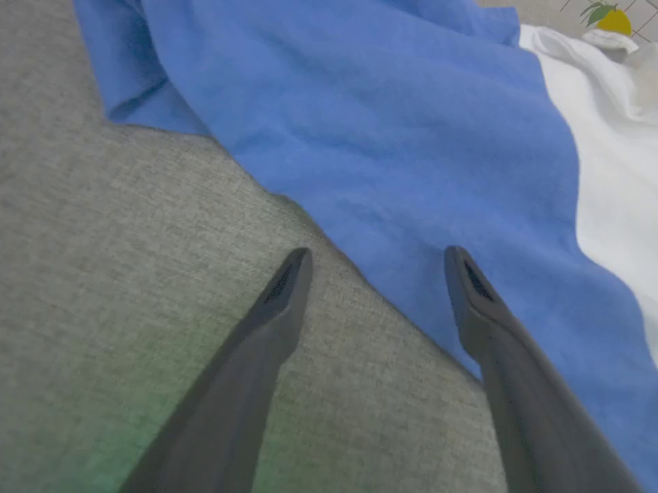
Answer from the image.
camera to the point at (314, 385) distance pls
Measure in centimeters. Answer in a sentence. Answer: The point at (314, 385) is at a depth of 9.9 centimeters.
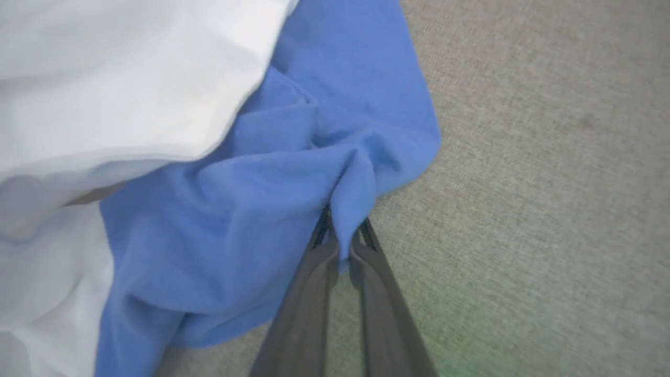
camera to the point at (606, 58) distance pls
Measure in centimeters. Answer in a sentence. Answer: The point at (606, 58) is at a depth of 12.2 centimeters.
